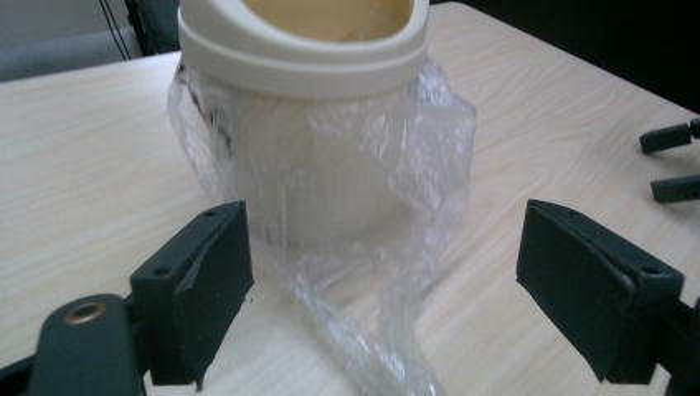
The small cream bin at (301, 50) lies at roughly 15 centimeters from the camera.
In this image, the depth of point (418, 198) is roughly 19 centimeters.
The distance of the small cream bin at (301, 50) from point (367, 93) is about 4 centimeters.
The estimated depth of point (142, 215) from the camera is 26 centimeters.
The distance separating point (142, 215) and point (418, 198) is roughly 20 centimeters.
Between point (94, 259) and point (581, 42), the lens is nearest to point (94, 259).
